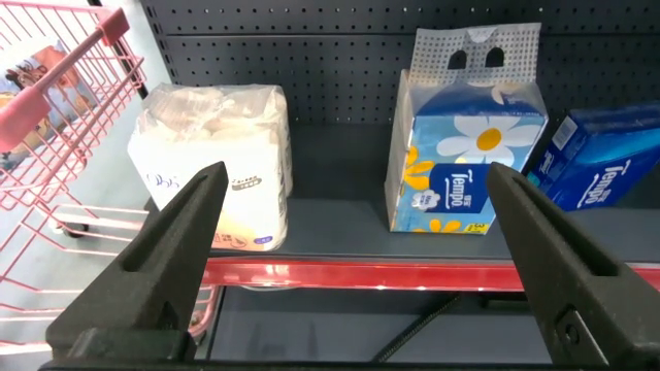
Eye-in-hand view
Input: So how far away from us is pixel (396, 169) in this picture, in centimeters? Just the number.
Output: 43.4
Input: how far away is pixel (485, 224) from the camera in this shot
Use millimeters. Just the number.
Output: 459
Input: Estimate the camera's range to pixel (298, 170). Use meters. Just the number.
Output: 0.558
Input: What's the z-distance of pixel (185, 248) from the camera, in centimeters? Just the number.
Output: 9.1
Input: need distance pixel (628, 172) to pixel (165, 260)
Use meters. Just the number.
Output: 0.574
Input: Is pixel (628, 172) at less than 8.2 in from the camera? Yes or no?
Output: No.
